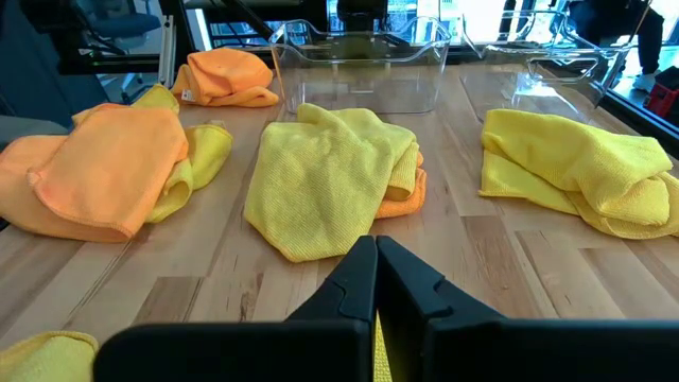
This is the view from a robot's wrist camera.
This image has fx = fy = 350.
**How far does the yellow towel at (x=53, y=357) sit to either side of the jaws?**
18.6 cm left

**What's the along-axis gap between the gripper tips and the yellow towel at (x=53, y=357)?**
6.0 cm

**Relative to the claw's center line in the wrist camera, how far up or down is the yellow towel at (x=53, y=357)?**
10.8 cm down

